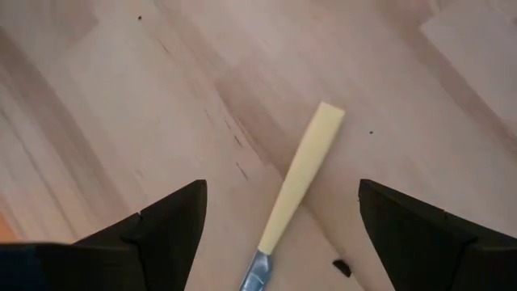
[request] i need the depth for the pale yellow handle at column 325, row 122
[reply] about 177 mm
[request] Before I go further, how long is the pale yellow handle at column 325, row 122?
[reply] about 110 mm
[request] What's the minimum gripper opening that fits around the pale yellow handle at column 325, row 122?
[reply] about 16 mm
